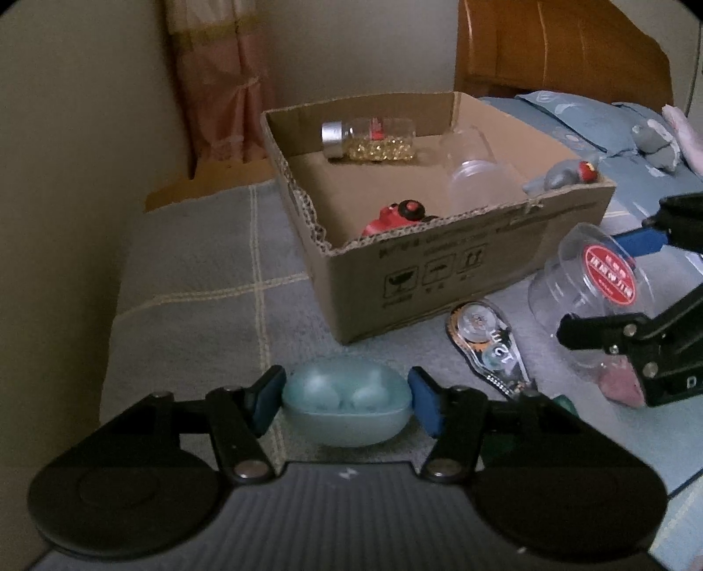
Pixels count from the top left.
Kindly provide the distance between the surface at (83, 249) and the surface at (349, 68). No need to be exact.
About 1.06 m.
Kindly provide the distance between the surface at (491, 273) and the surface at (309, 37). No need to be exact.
About 1.07 m.
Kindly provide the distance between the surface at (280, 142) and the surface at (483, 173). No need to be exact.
About 0.22 m.
